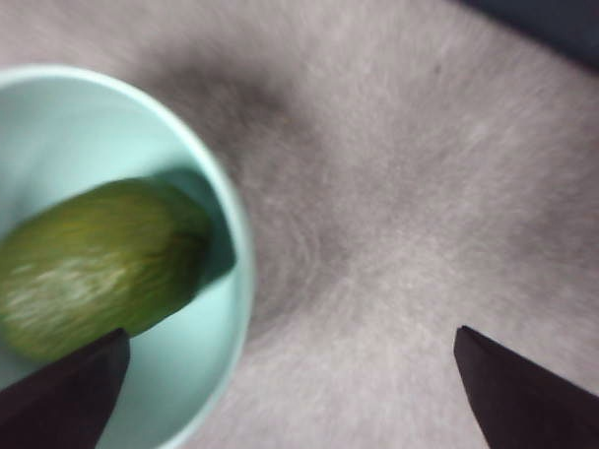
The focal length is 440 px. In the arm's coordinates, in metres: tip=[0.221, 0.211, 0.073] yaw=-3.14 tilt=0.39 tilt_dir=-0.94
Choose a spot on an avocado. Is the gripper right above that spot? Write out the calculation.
Avocado: at (109, 260)
Where the gripper would land: (323, 304)
Error right in the image: about -0.054 m
Error up in the image: about 0.021 m
Image right, in the arm's axes = (cos(yaw), sin(yaw)) = (cos(-3.14), sin(-3.14)) = (-1.000, -0.002)
Image up, in the arm's axes = (-sin(yaw), cos(yaw)) = (0.002, -1.000)
Move = error right * image right + error up * image up = -0.054 * (-1.000, -0.002) + 0.021 * (0.002, -1.000) = (0.054, -0.021) m
New position = tip + move = (0.221, 0.211) + (0.054, -0.021) = (0.275, 0.190) m
Distance to move = sqrt(0.054^2 + (-0.021)^2) = 0.058 m
Lined up (within 0.02 m)? 0.058 >= 0.02, so no
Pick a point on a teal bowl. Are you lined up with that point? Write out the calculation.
Teal bowl: at (59, 130)
Where the gripper would land: (323, 304)
Error right in the image: about -0.086 m
Error up in the image: about 0.062 m
Image right, in the arm's axes = (cos(yaw), sin(yaw)) = (cos(-3.14), sin(-3.14)) = (-1.000, -0.002)
Image up, in the arm's axes = (-sin(yaw), cos(yaw)) = (0.002, -1.000)
Move = error right * image right + error up * image up = -0.086 * (-1.000, -0.002) + 0.062 * (0.002, -1.000) = (0.086, -0.062) m
New position = tip + move = (0.221, 0.211) + (0.086, -0.062) = (0.307, 0.149) m
Distance to move = sqrt(0.086^2 + (-0.062)^2) = 0.106 m
Lined up (within 0.02 m)? 0.106 >= 0.02, so no
